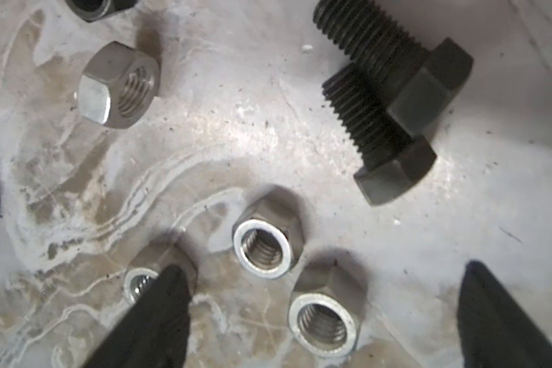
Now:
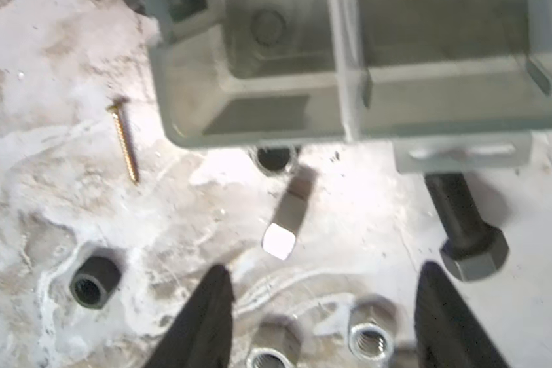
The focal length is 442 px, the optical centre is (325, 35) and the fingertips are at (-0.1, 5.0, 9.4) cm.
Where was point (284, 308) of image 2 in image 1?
[169, 219]
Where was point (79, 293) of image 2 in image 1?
out of view
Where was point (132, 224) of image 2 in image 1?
out of view
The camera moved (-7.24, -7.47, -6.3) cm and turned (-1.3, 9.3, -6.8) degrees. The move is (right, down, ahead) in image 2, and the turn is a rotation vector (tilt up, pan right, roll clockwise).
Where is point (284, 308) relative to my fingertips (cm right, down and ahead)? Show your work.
Match in image 1: (169, 219)
Lens distortion: small
Corrected for the turn = (169, 219) rotated by (1.3, -9.3, 6.8) degrees = (62, 196)
Shift in x = 62 - 284 = -222 px
Pixels from centre = 62 - 325 = -263 px
Depth = (focal length * move right - pixels from centre * move ahead) / shift = (442 * (-7.24) - (-263) * (-6.3)) / (-222) = (-3200.08 - 1656.9) / (-222) = -4856.98 / (-222) = 21.9 cm
Right of the camera ≈ -2.1 cm
Down from the camera ≈ 12.7 cm
From the fingertips = (right, down, depth) - fingertips = (-2.1, 12.7, 21.9) - (-0.1, 5.0, 9.4) = (-2.0, 7.7, 12.5) cm
Between the fingers? no
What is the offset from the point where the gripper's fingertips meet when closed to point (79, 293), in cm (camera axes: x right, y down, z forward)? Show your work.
Match in image 1: out of view, so can't triangulate
Depth by eye ≈ 22.5 cm
Right of the camera ≈ -12.6 cm
Down from the camera ≈ 12.3 cm
From the fingertips = (right, down, depth) - fingertips = (-12.6, 12.3, 22.5) - (-0.1, 5.0, 9.4) = (-12.5, 7.3, 13.1) cm
Between the fingers? no
